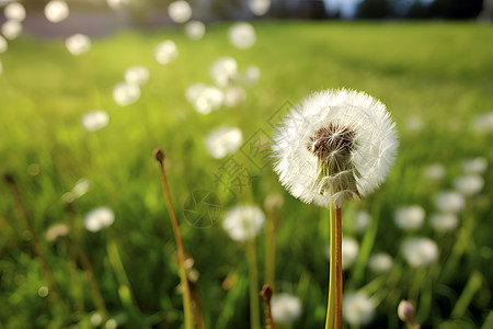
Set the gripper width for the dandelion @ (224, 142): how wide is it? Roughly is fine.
Close to 0.04 m.
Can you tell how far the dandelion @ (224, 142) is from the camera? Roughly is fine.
It's roughly 0.67 m from the lens.
